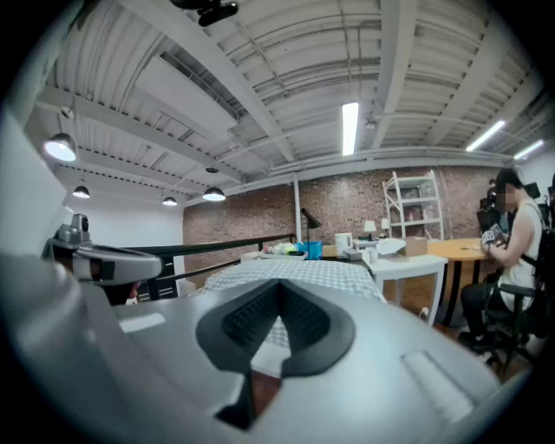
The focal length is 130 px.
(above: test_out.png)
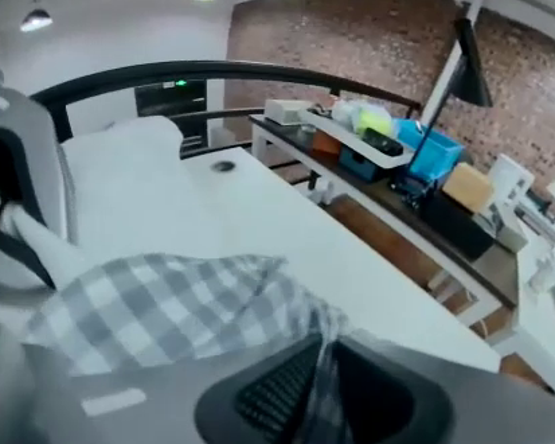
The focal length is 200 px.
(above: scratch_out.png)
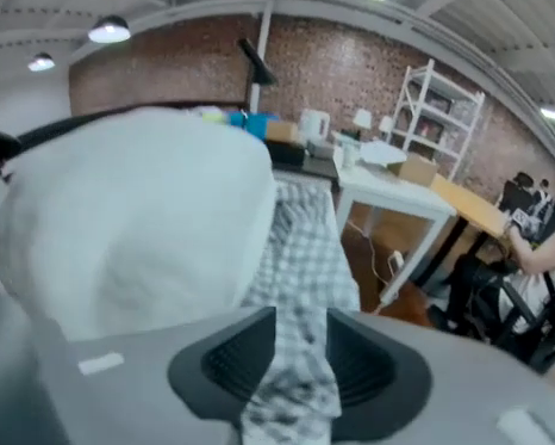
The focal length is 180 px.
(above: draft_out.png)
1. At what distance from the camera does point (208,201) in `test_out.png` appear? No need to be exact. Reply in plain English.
The camera is separated from point (208,201) in `test_out.png` by 505 centimetres.
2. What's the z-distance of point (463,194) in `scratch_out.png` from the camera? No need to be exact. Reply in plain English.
Looking through the camera, point (463,194) in `scratch_out.png` is about 37 centimetres away.
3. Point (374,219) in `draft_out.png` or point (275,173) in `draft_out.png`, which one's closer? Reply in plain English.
For point (275,173) in `draft_out.png` versus point (374,219) in `draft_out.png`, closer to the camera is point (275,173) in `draft_out.png`.
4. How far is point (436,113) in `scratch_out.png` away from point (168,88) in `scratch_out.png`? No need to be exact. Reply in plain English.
The distance of point (436,113) in `scratch_out.png` from point (168,88) in `scratch_out.png` is about 678 centimetres.
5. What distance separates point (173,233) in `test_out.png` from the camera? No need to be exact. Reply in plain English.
Point (173,233) in `test_out.png` sits 528 centimetres from the camera.
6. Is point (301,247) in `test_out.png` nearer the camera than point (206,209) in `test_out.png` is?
yes
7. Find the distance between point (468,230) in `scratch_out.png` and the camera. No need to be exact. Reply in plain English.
Relative to the camera, point (468,230) in `scratch_out.png` sits at a depth of 35 centimetres.
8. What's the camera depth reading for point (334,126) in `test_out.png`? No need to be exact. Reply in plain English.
Point (334,126) in `test_out.png` lies at roughly 214 centimetres from the camera.
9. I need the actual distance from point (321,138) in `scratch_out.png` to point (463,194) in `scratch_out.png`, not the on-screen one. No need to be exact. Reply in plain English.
Point (463,194) in `scratch_out.png` lies at a distance from point (321,138) in `scratch_out.png` of about 47 centimetres.
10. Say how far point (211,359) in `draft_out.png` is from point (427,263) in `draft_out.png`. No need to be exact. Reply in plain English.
The distance separating point (211,359) in `draft_out.png` and point (427,263) in `draft_out.png` is roughly 200 centimetres.
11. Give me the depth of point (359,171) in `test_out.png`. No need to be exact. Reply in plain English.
Point (359,171) in `test_out.png` lies at roughly 281 centimetres from the camera.
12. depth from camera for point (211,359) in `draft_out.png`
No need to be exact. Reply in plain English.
Point (211,359) in `draft_out.png` is at a depth of 6 centimetres.
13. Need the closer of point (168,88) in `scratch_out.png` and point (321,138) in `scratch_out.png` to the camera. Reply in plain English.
Weighing point (168,88) in `scratch_out.png` against point (321,138) in `scratch_out.png` for camera distance, the nearer is point (321,138) in `scratch_out.png`.
